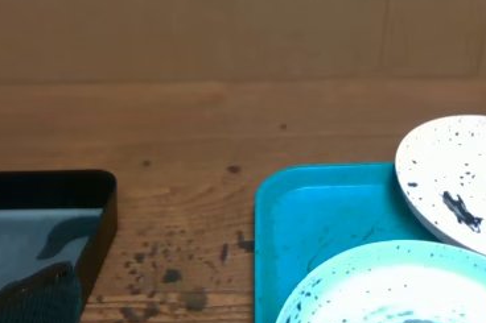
distance left right from fingers to the tray @ x=332, y=206? Answer in m. Answer in JSON. Count right as positive. Answer: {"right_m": 0.038}
Still short of the tray @ x=332, y=206 after the jaws advance 0.45 m straight ahead? Answer in JSON. Answer: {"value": false}
